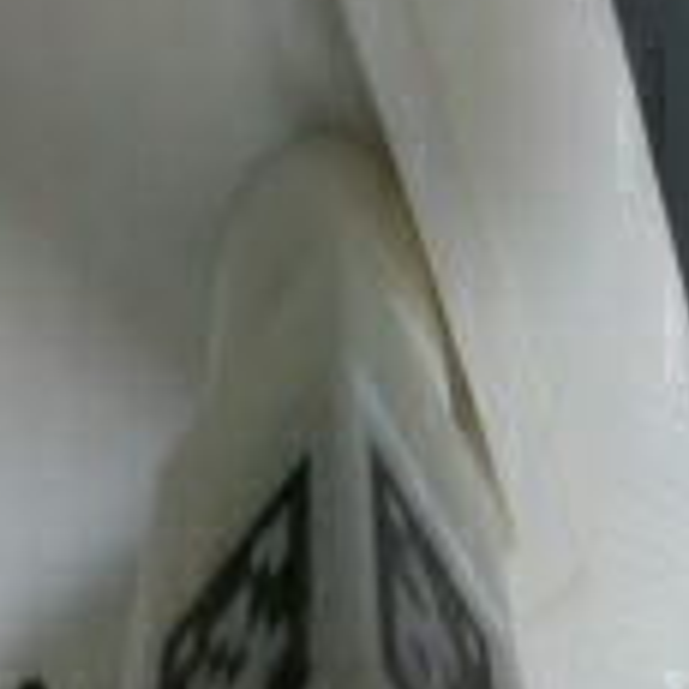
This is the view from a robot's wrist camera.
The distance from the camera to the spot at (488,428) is 12.2 cm.
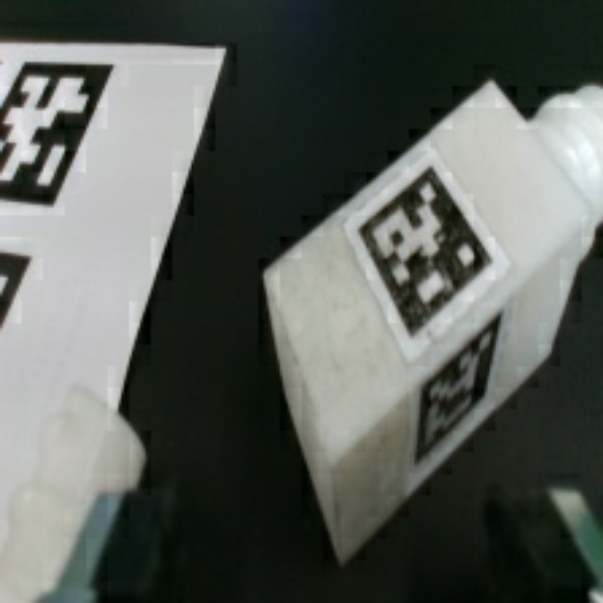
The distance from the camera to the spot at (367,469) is 8.2 cm.
